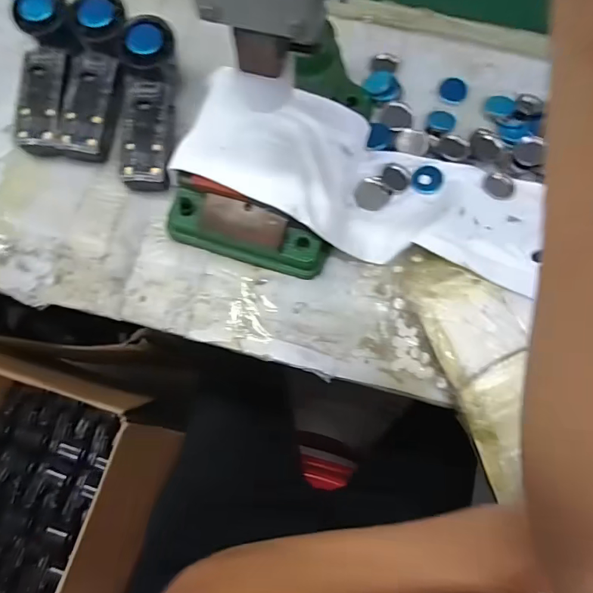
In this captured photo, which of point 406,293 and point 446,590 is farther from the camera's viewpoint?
point 406,293

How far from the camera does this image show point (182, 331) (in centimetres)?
40.6

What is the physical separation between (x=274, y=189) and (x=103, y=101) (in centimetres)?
20.9

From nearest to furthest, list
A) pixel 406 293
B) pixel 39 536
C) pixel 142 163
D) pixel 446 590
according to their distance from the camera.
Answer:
pixel 446 590, pixel 406 293, pixel 142 163, pixel 39 536

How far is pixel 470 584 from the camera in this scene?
0.872 feet

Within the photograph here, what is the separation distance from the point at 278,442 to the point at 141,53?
493mm

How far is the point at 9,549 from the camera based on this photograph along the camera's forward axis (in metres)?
0.928

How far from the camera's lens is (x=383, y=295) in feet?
1.303

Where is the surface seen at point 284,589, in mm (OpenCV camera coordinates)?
(-8, 207, 284)

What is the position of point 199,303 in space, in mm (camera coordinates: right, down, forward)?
(-92, 7, 411)

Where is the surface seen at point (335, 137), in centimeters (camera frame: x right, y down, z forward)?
(3.7, -14.5, 40.5)

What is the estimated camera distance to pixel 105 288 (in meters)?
0.413

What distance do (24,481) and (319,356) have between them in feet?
2.968

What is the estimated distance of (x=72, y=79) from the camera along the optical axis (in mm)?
450

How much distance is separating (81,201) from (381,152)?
0.305 metres

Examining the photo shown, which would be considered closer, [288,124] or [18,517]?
[288,124]

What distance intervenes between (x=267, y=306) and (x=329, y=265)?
0.240 ft

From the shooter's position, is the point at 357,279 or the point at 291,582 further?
the point at 357,279

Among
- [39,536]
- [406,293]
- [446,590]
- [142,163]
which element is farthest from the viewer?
[39,536]

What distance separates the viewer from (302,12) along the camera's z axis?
0.819ft

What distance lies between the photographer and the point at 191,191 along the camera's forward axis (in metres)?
0.407

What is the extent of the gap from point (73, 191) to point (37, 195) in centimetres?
4.1

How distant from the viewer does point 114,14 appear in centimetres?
44.5
